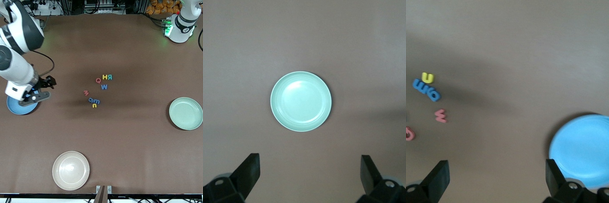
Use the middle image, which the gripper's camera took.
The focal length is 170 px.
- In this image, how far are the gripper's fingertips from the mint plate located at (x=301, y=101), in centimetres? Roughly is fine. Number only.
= 42
